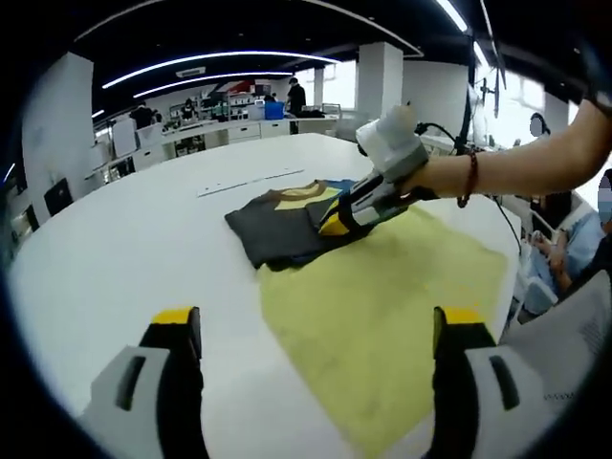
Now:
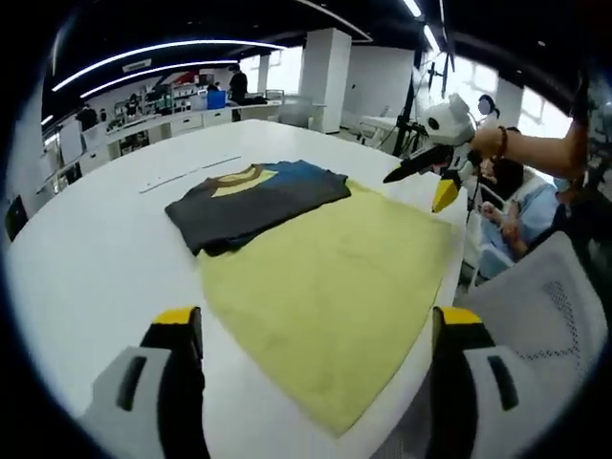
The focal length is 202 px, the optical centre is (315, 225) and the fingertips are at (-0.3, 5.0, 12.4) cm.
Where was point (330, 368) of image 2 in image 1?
[375, 395]
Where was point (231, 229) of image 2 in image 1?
[295, 245]
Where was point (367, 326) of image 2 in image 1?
[417, 356]
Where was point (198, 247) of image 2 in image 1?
[260, 261]
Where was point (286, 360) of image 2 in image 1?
[335, 385]
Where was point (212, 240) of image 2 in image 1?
[276, 256]
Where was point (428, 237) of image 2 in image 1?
[483, 267]
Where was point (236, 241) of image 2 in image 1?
[300, 259]
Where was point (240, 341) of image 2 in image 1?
[294, 363]
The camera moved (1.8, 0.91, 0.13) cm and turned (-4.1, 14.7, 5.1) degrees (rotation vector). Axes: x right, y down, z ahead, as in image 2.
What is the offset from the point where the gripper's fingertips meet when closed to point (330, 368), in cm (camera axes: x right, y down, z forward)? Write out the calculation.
In image 1: (375, 395)
Lens distortion: too large to triangulate
Depth by eye ≈ 13.5 cm
Right of the camera ≈ 1.2 cm
Down from the camera ≈ 11.7 cm
From the fingertips = (right, down, depth) − fingertips = (1.2, 11.7, 13.5) − (-0.3, 5.0, 12.4) = (1.5, 6.7, 1.1) cm
Is that point where the fingertips would close? no
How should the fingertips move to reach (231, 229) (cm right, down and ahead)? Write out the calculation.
In image 1: (295, 245)
Lens distortion: too large to triangulate
Depth by eye ≈ 25.0 cm
Right of the camera ≈ -11.0 cm
Down from the camera ≈ 0.4 cm
From the fingertips = (right, down, depth) − fingertips = (-11.0, 0.4, 25.0) − (-0.3, 5.0, 12.4) = (-10.7, -4.6, 12.6) cm
Is that point where the fingertips would close? no
